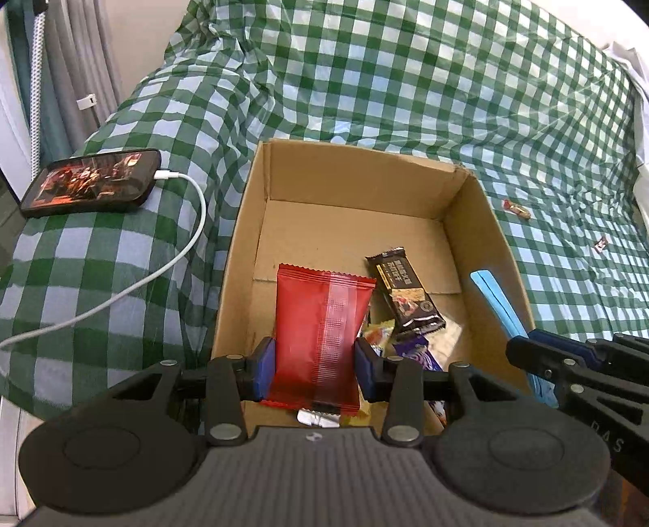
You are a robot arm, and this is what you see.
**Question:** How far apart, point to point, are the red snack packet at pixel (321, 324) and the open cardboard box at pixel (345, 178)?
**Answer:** Approximately 27.5 cm

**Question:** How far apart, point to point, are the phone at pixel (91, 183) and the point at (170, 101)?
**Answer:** Approximately 18.2 cm

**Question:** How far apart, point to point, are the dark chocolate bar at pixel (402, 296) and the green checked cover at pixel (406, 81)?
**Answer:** Approximately 47.4 cm

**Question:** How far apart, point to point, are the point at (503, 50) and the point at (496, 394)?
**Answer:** Approximately 72.0 cm

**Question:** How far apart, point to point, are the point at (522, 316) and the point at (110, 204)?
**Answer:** Approximately 39.2 cm

